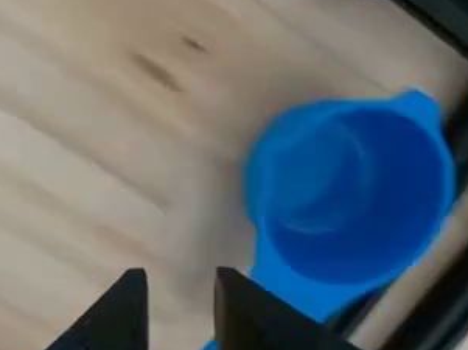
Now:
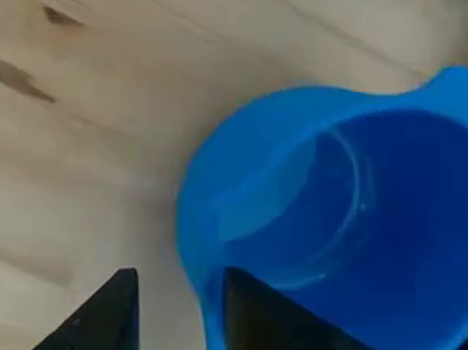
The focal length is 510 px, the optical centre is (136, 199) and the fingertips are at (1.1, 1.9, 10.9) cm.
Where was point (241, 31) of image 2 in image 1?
[299, 64]
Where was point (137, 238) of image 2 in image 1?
[219, 187]
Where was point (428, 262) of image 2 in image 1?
[396, 218]
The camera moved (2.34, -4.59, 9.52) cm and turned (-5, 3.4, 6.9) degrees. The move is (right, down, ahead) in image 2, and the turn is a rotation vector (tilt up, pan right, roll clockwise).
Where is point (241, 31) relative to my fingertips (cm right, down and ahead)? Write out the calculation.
Same point in image 1: (299, 64)
Lens distortion: small
Corrected for the turn = (299, 64) rotated by (5, -3.4, -6.9) degrees = (250, 1)
Shift in y = 1 − 31 = -30 px
Pixels from centre = 1 − 199 = -198 px
Depth = (focal length × move down − pixels from centre × move ahead) / shift = (510 × (-4.59) − (-198) × 9.52) / (-30) = (-2340.9 − (-1884.96)) / (-30) = -455.94 / (-30) = 15.2 cm
Right of the camera = (x − centre x) × depth / focal length = (241 − 136) × 15.2 / 510 = 3.1 cm
Down from the camera = (y − centre y) × depth / focal length = (31 − 199) × 15.2 / 510 = -5.0 cm
From the fingertips = (right, down, depth) − fingertips = (3.1, -5.0, 15.2) − (1.1, 1.9, 10.9) = (2.0, -6.9, 4.3) cm
Would closing now pinch that exact spot? no
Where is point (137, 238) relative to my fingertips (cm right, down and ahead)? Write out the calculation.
Same point in image 1: (219, 187)
Lens distortion: small
Corrected for the turn = (219, 187) rotated by (5, -3.4, -6.9) degrees = (184, 135)
Shift in y = 135 − 238 = -103 px
Pixels from centre = 135 − 199 = -64 px
Depth = (focal length × move down − pixels from centre × move ahead) / shift = (510 × (-4.59) − (-64) × 9.52) / (-103) = (-2340.9 − (-609.28)) / (-103) = -1731.62 / (-103) = 16.8 cm
Right of the camera = (x − centre x) × depth / focal length = (137 − 136) × 16.8 / 510 = 0.0 cm
Down from the camera = (y − centre y) × depth / focal length = (238 − 199) × 16.8 / 510 = 1.3 cm
From the fingertips = (right, down, depth) − fingertips = (0.0, 1.3, 16.8) − (1.1, 1.9, 10.9) = (-1.1, -0.6, 5.9) cm
Would closing now pinch that exact spot? no
